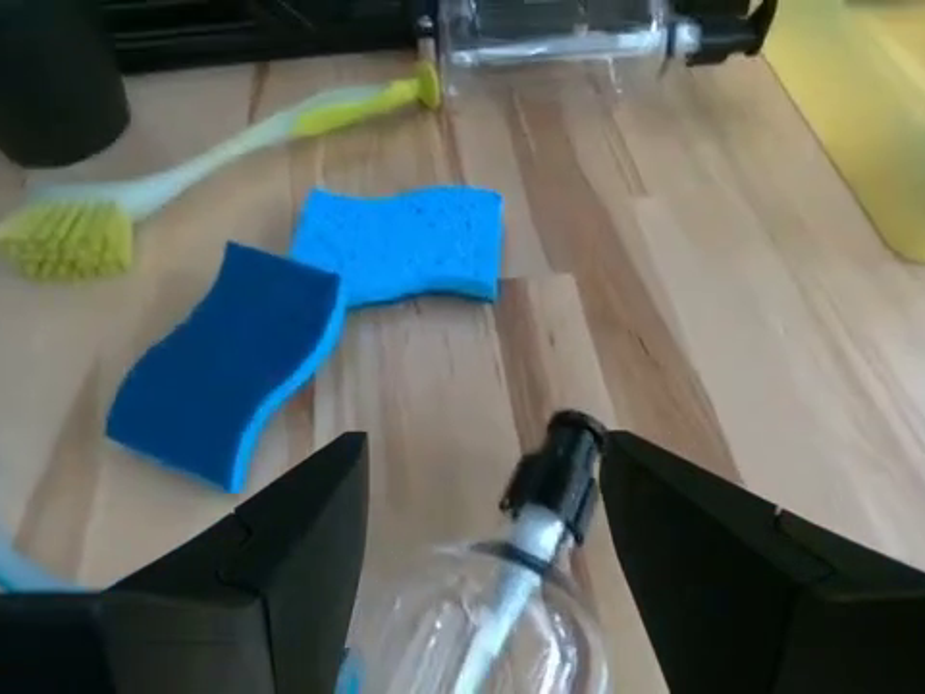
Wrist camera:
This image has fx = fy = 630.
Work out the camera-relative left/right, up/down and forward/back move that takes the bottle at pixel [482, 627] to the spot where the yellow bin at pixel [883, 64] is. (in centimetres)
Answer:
20.8 cm right / 22.7 cm up / 11.4 cm forward
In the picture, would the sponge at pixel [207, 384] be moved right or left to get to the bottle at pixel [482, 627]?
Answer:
right
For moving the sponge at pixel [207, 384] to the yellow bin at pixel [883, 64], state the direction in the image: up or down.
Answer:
up
